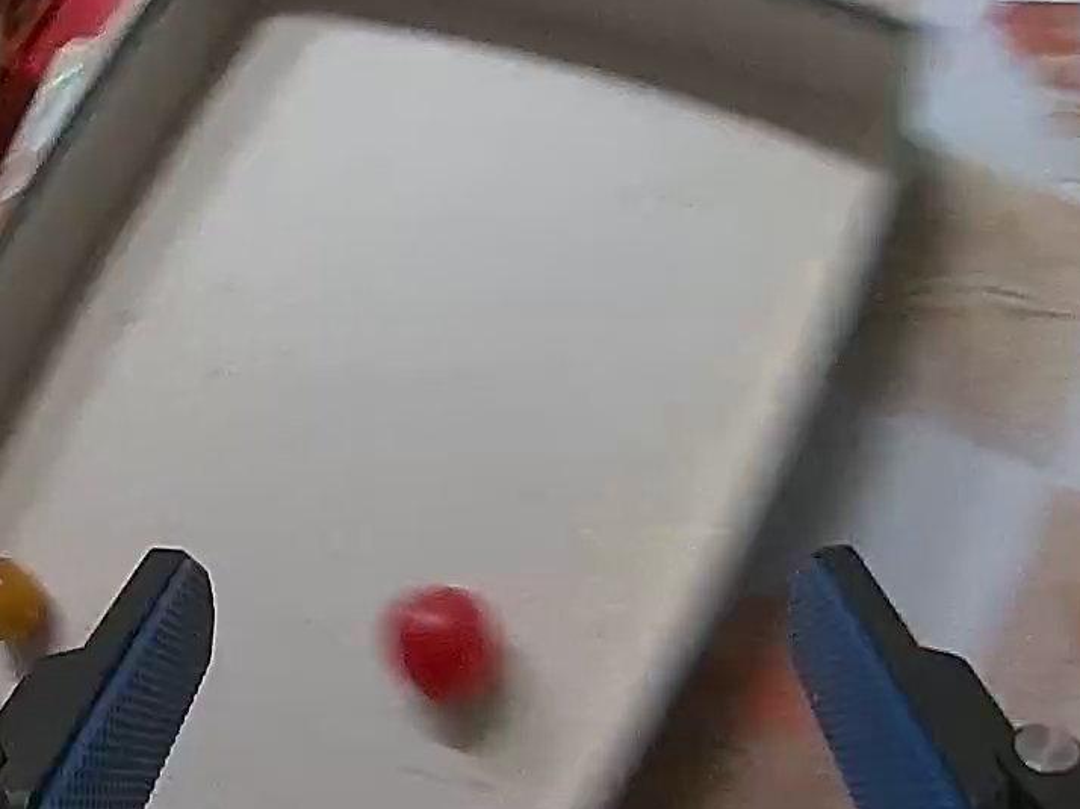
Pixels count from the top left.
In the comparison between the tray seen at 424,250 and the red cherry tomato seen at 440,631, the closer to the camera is the red cherry tomato.
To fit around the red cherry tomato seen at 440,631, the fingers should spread 20 mm.
